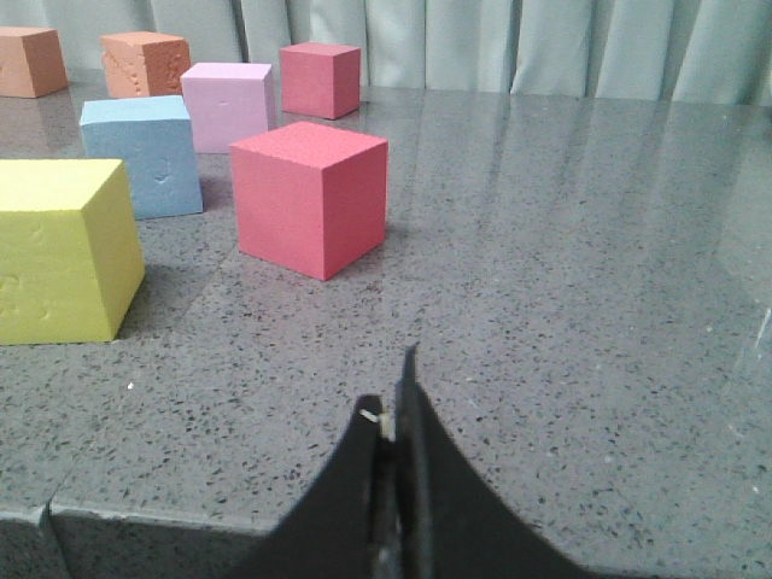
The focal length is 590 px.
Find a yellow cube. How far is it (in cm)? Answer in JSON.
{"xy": [70, 252], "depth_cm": 23.6}
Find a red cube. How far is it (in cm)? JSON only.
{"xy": [309, 181], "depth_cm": 28.6}
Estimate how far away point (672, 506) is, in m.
0.19
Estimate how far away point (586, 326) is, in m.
0.28
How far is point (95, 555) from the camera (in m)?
0.19
